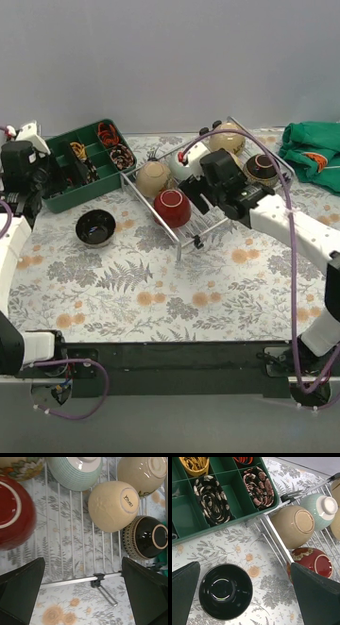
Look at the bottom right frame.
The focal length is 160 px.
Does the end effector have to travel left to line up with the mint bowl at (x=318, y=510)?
nope
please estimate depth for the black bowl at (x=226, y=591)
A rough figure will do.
Roughly 36 centimeters from the viewpoint.
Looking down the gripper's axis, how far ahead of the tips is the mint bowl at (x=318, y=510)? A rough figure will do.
I'd say 25 centimeters.
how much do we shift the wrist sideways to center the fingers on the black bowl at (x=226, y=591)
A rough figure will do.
Around 5 centimeters to the left.
